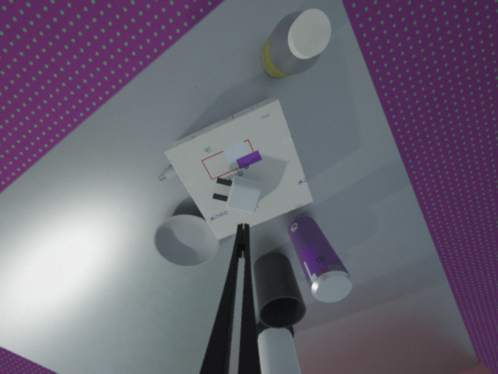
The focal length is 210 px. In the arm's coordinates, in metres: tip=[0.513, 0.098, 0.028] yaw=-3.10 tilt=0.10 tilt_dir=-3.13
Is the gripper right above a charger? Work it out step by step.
Charger: pixel (240, 193)
Spot straight below the gripper: (240, 189)
Error right in the image ≈ 0.000 m
Error up in the image ≈ -0.005 m
Image right, in the arm's axes = (cos(yaw), sin(yaw)) = (cos(-3.10), sin(-3.10)) = (-0.999, -0.042)
Image up, in the arm's axes = (-sin(yaw), cos(yaw)) = (0.042, -0.999)
Move = error right × image right + error up × image up = 0.000 × (-0.999, -0.042) + (-0.005) × (0.042, -0.999) = (0.000, 0.005) m
Goal = tip + move = (0.513, 0.098) + (0.000, 0.005) = (0.513, 0.103) m
Length of the move = √(0.000² + 0.005²) = 0.005 m
Lined up (within 0.02 m)? 0.005 < 0.02, so yes
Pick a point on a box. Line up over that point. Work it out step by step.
Box: pixel (246, 157)
Spot straight below the gripper: (240, 189)
Error right in the image ≈ 0.009 m
Error up in the image ≈ 0.034 m
Image right, in the arm's axes = (cos(yaw), sin(yaw)) = (cos(-3.10), sin(-3.10)) = (-0.999, -0.042)
Image up, in the arm's axes = (-sin(yaw), cos(yaw)) = (0.042, -0.999)
Move = error right × image right + error up × image up = 0.009 × (-0.999, -0.042) + 0.034 × (0.042, -0.999) = (-0.008, -0.034) m
Goal = tip + move = (0.513, 0.098) + (-0.008, -0.034) = (0.505, 0.064) m
Length of the move = √((-0.008)² + (-0.034)²) = 0.035 m
Lined up before the move (within 0.02 m)? 0.035 ≥ 0.02, so no
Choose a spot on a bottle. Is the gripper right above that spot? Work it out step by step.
Bottle: pixel (296, 44)
Spot straight below the gripper: (240, 189)
Error right in the image ≈ 0.046 m
Error up in the image ≈ 0.140 m
Image right, in the arm's axes = (cos(yaw), sin(yaw)) = (cos(-3.10), sin(-3.10)) = (-0.999, -0.042)
Image up, in the arm's axes = (-sin(yaw), cos(yaw)) = (0.042, -0.999)
Move = error right × image right + error up × image up = 0.046 × (-0.999, -0.042) + 0.140 × (0.042, -0.999) = (-0.040, -0.142) m
Goal = tip + move = (0.513, 0.098) + (-0.040, -0.142) = (0.473, -0.044) m
Length of the move = √((-0.040)² + (-0.142)²) = 0.148 m
Lined up (within 0.02 m)? 0.148 ≥ 0.02, so no
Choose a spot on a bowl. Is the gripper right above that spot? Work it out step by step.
Bowl: pixel (185, 241)
Spot straight below the gripper: (240, 189)
Error right in the image ≈ -0.098 m
Error up in the image ≈ -0.130 m
Image right, in the arm's axes = (cos(yaw), sin(yaw)) = (cos(-3.10), sin(-3.10)) = (-0.999, -0.042)
Image up, in the arm's axes = (-sin(yaw), cos(yaw)) = (0.042, -0.999)
Move = error right × image right + error up × image up = -0.098 × (-0.999, -0.042) + (-0.130) × (0.042, -0.999) = (0.092, 0.134) m
Goal = tip + move = (0.513, 0.098) + (0.092, 0.134) = (0.605, 0.232) m
Length of the move = √(0.092² + 0.134²) = 0.163 m
Lined up (within 0.02 m)? 0.163 ≥ 0.02, so no
